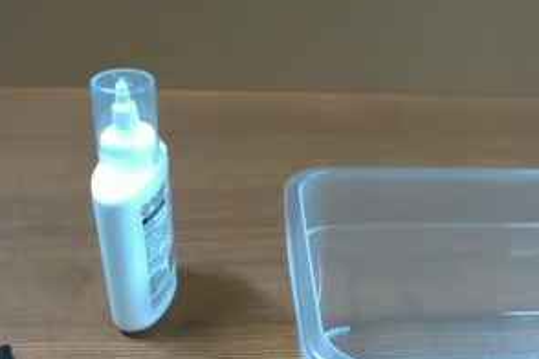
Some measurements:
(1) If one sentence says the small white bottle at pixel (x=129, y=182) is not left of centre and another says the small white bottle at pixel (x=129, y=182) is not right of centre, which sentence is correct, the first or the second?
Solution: the second
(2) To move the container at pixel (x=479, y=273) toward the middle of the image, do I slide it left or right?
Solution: left
